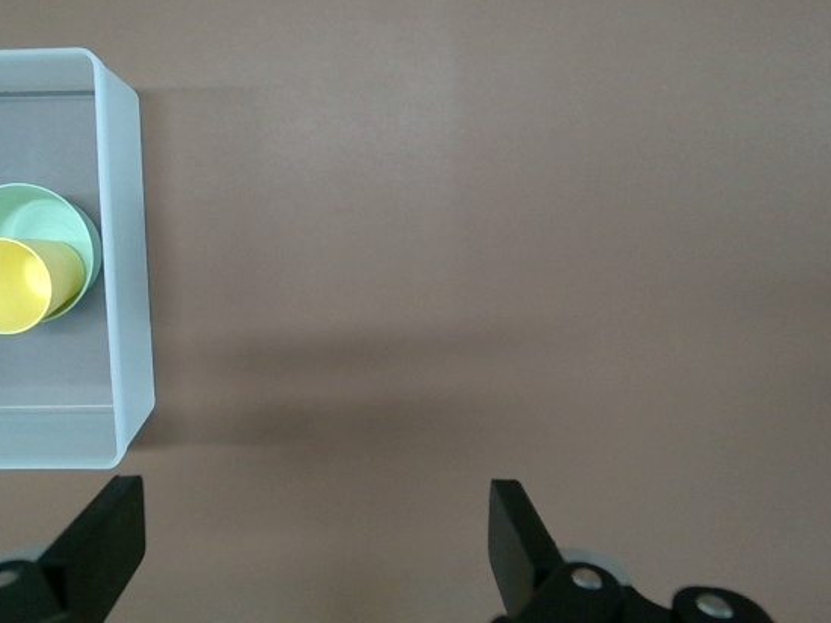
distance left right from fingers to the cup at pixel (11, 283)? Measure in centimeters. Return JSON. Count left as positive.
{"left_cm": 28.5}
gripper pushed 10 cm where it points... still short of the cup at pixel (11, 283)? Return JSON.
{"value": true}
